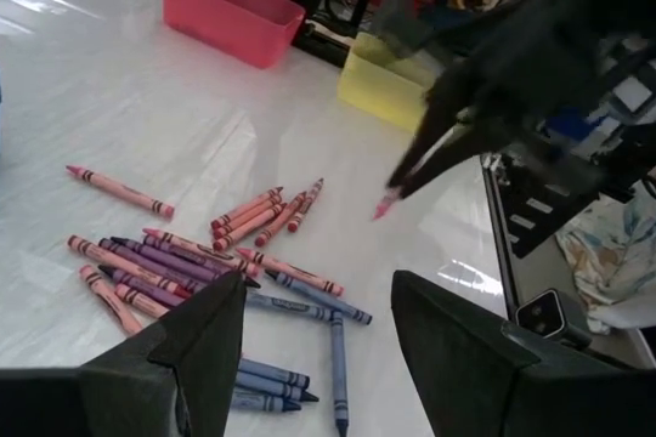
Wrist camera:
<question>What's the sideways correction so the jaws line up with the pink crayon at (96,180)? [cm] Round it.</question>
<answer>Best guess: 16 cm left.</answer>
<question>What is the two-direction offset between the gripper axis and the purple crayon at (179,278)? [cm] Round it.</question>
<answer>Move the gripper 8 cm left and 7 cm down.</answer>
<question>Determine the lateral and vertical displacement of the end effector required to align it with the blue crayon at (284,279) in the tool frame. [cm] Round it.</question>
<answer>The sideways and vertical offset from the gripper's axis to the blue crayon at (284,279) is 1 cm left and 9 cm down.</answer>
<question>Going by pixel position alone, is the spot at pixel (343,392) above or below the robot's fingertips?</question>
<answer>The spot at pixel (343,392) appears below the robot's fingertips in the picture.</answer>
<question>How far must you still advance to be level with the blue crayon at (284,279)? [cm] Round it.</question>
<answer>18 cm.</answer>
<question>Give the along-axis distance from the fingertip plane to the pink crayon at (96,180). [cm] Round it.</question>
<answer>21 cm from the fingertips.</answer>
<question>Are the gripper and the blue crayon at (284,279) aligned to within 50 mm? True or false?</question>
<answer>false</answer>
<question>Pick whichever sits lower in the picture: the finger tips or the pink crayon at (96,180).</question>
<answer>The finger tips are lower in the picture.</answer>
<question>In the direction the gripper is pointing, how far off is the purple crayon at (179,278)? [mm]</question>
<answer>Something like 148 mm.</answer>
